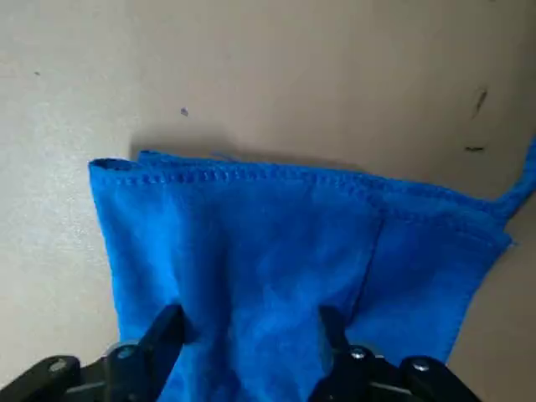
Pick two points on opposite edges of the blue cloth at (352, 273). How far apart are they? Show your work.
Physical size ≈ 16.8 cm
Edges: (113, 278), (488, 271)
Size in pixels = sqrt((488 - 113)^2 + (278 - 271)^2) = 375 px
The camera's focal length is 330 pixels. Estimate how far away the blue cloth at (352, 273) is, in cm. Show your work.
Depth = focal length * physical size / size in pixels = 330 * 16.8 / 375 = 14.8 cm
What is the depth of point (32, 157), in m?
0.140
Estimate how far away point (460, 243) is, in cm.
14.0
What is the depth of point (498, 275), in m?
0.154
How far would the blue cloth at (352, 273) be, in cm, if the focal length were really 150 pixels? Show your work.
Depth = focal length * physical size / size in pixels = 150 * 16.8 / 375 = 6.7 cm
